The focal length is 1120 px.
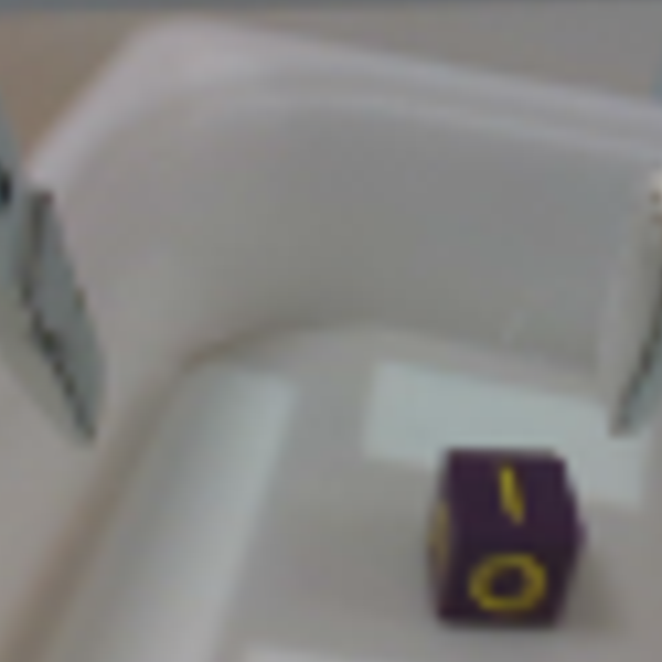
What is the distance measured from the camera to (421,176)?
0.371m

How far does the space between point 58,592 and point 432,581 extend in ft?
0.329

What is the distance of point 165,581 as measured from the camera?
30.8 cm

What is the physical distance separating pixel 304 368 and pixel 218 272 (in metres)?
0.044

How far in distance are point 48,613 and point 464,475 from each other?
0.375 ft

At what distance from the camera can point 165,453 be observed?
347 millimetres

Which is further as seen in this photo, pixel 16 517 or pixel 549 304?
pixel 549 304

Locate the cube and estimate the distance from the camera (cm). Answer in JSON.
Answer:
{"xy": [507, 539], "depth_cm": 28.5}

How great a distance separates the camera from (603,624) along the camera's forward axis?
30.9 cm

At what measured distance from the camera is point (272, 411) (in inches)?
14.47

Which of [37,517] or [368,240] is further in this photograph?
[368,240]

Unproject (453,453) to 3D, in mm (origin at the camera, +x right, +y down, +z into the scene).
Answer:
(34, 34, 306)

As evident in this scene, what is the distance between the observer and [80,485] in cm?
31.8

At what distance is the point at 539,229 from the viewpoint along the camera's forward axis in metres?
0.378

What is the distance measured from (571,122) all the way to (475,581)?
0.155 m

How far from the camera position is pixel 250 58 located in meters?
0.362

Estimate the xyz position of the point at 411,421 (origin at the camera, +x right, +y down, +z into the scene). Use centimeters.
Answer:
(2.7, 3.0, 37.0)
